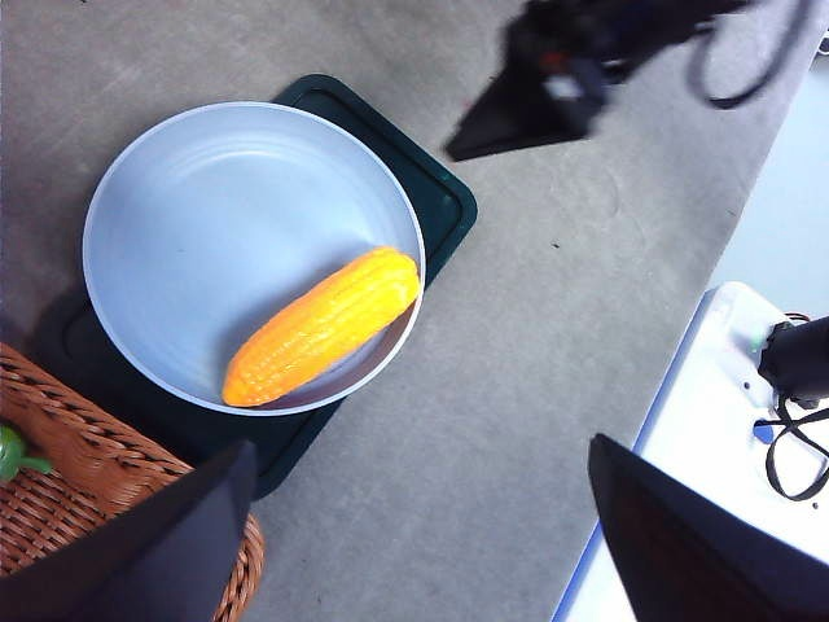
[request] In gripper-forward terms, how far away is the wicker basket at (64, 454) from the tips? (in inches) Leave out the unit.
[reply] 5.9
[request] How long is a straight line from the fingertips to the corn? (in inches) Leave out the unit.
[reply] 9.2
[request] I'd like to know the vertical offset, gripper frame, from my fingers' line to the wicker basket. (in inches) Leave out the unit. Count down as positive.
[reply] 4.0
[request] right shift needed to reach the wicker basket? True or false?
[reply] false
